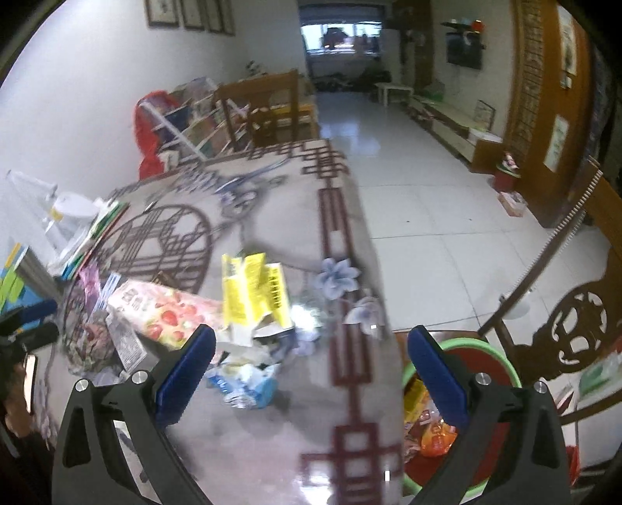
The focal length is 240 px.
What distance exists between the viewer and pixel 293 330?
0.888ft

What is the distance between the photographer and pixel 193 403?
21.6 cm

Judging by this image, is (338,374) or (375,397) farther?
(338,374)

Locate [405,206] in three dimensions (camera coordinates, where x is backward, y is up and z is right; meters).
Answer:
(-1.586, 0.393, 0.669)

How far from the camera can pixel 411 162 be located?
202.2 centimetres

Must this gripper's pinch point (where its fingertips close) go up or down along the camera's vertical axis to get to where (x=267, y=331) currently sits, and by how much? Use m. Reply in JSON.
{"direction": "down", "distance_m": 0.040}

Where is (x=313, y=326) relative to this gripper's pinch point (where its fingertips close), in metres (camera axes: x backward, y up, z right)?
(-0.142, -0.039, 0.001)

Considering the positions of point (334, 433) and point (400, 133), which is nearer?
point (334, 433)

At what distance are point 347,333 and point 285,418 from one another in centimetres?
11.8

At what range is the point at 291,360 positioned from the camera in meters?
0.246

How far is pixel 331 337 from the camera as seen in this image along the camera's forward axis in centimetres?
25.9

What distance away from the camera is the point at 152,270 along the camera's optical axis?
1.196 feet

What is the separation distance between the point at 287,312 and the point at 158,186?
63.3 centimetres

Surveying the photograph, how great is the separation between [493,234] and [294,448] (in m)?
1.772

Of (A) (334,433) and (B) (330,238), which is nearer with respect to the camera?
(A) (334,433)

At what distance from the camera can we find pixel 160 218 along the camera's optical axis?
0.476 metres

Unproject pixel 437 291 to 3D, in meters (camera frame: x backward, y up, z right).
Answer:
(-1.111, -0.157, 0.655)

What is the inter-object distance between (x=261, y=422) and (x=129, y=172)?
1.178 meters

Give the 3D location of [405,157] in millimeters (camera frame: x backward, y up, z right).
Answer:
(-2092, 1031, 932)

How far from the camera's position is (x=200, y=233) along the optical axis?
1.347ft

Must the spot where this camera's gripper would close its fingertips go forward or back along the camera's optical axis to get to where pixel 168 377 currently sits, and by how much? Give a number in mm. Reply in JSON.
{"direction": "back", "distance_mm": 62}

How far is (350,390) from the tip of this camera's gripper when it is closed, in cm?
13.5

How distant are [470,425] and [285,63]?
12.838ft

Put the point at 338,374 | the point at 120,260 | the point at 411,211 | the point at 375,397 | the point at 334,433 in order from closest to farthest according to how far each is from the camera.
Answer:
1. the point at 334,433
2. the point at 375,397
3. the point at 338,374
4. the point at 120,260
5. the point at 411,211

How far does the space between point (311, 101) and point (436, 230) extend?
7.535 ft

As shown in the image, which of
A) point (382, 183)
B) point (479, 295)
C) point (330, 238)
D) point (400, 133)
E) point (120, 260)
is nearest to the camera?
point (330, 238)

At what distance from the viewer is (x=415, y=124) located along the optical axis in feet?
9.207
